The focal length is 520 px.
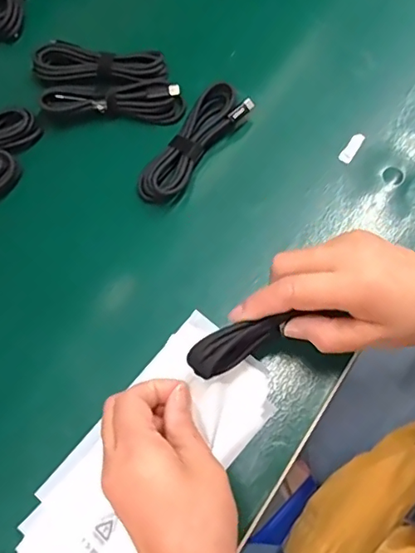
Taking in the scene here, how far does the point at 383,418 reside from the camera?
1.481 feet

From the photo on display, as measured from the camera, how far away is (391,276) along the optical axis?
0.30 meters

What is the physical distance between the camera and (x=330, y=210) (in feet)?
1.32

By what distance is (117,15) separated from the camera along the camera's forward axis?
0.49 m

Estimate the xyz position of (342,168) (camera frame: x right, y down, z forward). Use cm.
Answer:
(10.8, -8.6, 41.2)

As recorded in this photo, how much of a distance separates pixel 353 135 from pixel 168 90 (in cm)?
15.3

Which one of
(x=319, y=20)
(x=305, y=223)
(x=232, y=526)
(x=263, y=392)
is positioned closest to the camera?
(x=232, y=526)

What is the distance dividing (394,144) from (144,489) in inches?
12.44

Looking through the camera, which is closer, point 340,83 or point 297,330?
point 297,330

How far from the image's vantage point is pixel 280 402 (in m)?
0.36

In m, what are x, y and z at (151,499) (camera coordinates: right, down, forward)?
(-0.029, 0.115, 0.276)

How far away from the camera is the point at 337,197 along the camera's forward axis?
404 millimetres

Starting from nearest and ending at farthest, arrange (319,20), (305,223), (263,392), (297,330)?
(297,330) < (263,392) < (305,223) < (319,20)

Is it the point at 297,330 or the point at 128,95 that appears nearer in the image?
the point at 297,330

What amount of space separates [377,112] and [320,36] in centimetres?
8.7

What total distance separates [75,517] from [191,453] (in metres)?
0.10

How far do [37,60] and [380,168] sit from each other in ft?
0.98

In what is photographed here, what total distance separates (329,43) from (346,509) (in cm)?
37.0

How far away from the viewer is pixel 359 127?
42.3cm

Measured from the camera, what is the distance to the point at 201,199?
1.466 feet

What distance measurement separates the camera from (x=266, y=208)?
0.43 metres

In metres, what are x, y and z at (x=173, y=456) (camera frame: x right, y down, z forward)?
(-0.018, 0.098, 0.291)

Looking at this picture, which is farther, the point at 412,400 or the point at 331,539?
the point at 412,400
